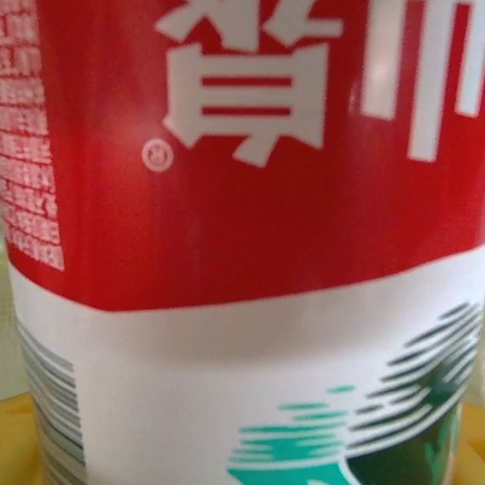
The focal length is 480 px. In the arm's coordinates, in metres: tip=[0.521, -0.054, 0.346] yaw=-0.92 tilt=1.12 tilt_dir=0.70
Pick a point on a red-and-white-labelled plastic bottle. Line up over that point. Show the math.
Red-and-white-labelled plastic bottle: pixel (252, 184)
Going straight down, the gripper lands at: (232, 408)
Offset right in the picture ≈ 0.007 m
Offset up in the picture ≈ 0.003 m
Picture right, in the arm's axes = (cos(yaw), sin(yaw)) = (cos(-0.92), sin(-0.92)) = (0.606, -0.796)
Picture up, in the arm's axes = (-sin(yaw), cos(yaw)) = (0.796, 0.606)
Move = offset right * picture right + offset up * picture up = 0.007 * (0.606, -0.796) + 0.003 * (0.796, 0.606) = (0.007, -0.004) m
Target = tip + move = (0.521, -0.054) + (0.007, -0.004) = (0.528, -0.058) m
Distance to move = sqrt(0.007^2 + (-0.004)^2) = 0.008 m
Lined up before moving (within 0.02 m)? 0.008 < 0.02, so yes
